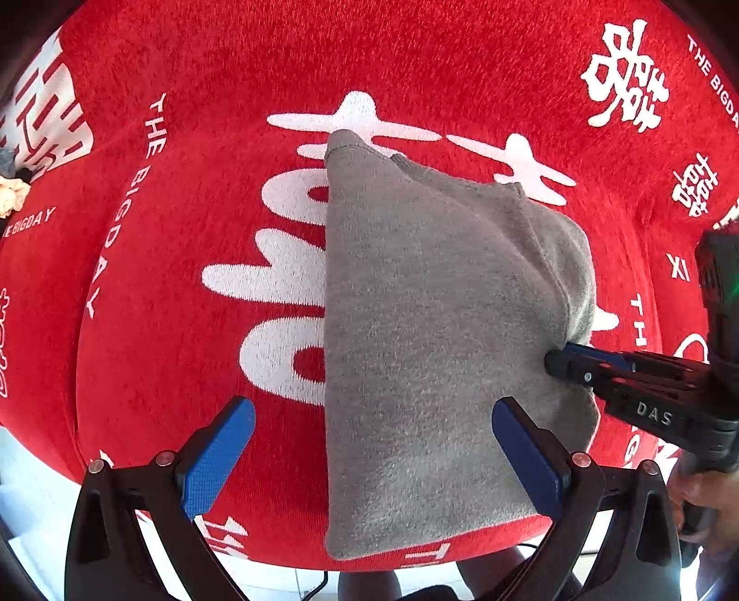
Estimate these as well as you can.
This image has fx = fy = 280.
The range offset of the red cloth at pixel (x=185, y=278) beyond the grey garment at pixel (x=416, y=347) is 5.1 centimeters.
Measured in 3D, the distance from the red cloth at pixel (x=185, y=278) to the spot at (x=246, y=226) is 6.9 centimeters.
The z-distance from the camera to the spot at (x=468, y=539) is 18.6 centimeters.
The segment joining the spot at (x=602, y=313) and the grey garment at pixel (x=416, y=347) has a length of 24.5 centimeters.
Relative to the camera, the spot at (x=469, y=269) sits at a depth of 16.4 centimeters.
